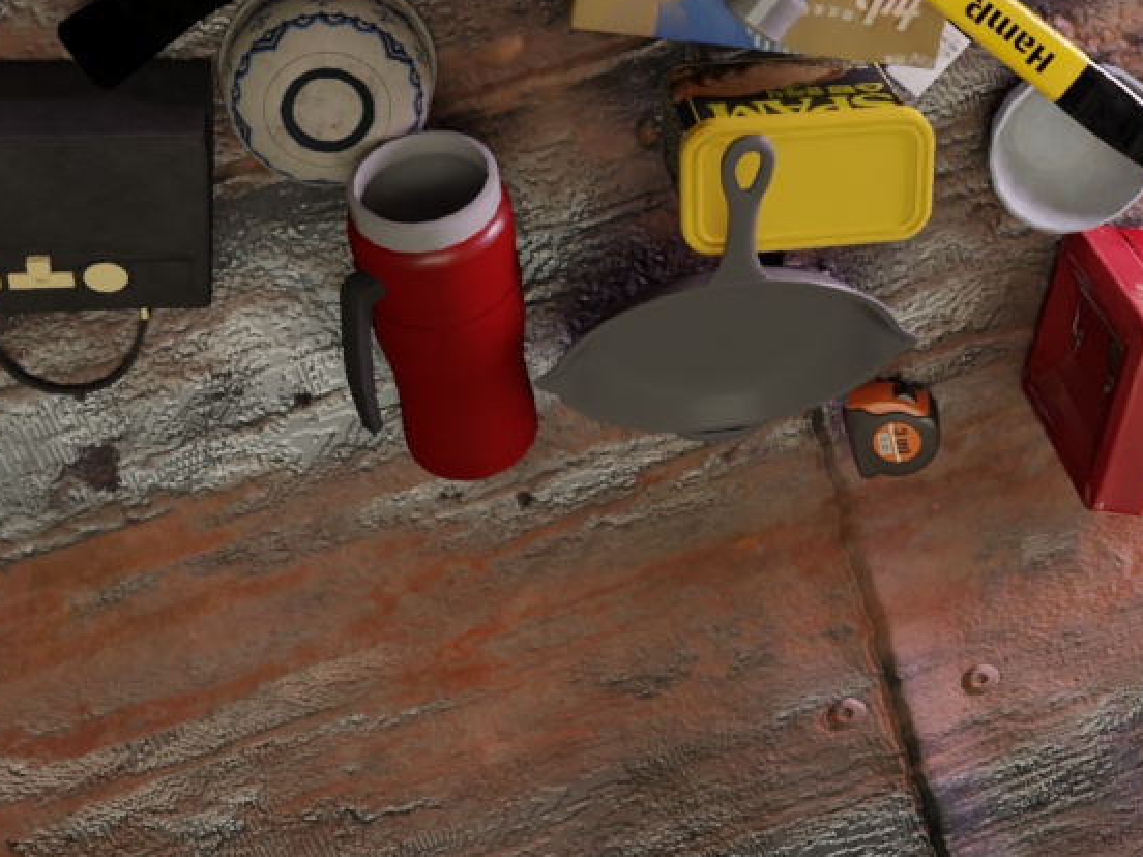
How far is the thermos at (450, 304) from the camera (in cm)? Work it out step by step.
Opposite edges: (414, 132), (457, 481)
Actual size parallel to the image plane ≈ 18.9 cm
Apparent size = √((457 − 414)² + (481 − 132)²) = 352 px
Focal length ≈ 1900 px
Distance = focal length × actual size / apparent size = 1900 × 18.9 / 352 = 102.0 cm
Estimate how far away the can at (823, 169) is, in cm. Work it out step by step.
Opposite edges: (665, 157), (935, 157)
Actual size parallel to the image plane ≈ 14.8 cm
Apparent size = 935 − 665 = 270 px
Distance = focal length × actual size / apparent size = 1900 × 14.8 / 270 = 104.1 cm
